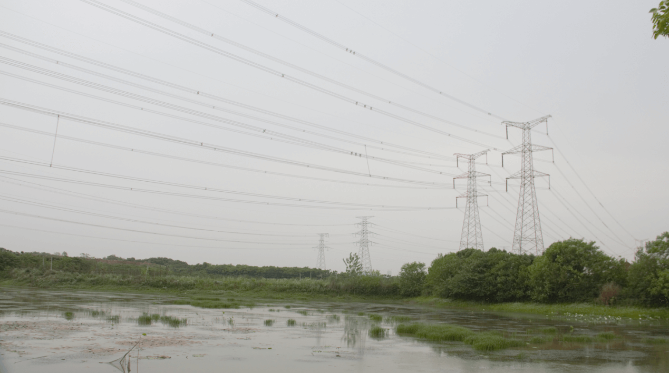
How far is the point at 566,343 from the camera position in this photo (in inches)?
714

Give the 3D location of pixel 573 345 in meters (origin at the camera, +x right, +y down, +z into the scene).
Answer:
(10.41, 6.91, 17.73)

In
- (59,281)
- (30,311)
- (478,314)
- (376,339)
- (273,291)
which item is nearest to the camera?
(376,339)

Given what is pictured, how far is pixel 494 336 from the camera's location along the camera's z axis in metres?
18.2

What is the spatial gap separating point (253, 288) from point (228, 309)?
32477 millimetres

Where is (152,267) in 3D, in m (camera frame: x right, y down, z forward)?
(-30.87, 13.79, 69.00)

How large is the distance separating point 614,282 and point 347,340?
130ft

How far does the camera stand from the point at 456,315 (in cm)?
3631

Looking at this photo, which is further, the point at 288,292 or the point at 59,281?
the point at 288,292

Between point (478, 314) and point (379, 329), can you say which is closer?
point (379, 329)

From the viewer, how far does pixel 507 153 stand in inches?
1908

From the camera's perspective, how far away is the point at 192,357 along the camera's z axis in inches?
459

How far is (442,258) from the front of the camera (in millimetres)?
65062

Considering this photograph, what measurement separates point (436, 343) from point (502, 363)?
4.39 metres

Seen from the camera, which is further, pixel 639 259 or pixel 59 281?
pixel 59 281

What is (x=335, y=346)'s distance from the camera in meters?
15.1

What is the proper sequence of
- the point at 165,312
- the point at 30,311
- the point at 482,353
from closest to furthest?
the point at 482,353, the point at 30,311, the point at 165,312

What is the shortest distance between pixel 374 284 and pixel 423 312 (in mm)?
32595

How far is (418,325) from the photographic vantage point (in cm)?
2197

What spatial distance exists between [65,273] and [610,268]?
224 feet

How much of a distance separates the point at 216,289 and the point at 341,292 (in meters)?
20.3

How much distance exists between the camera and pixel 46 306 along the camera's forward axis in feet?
80.0

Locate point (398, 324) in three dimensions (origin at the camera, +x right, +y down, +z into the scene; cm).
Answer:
(381, 826, 2433)
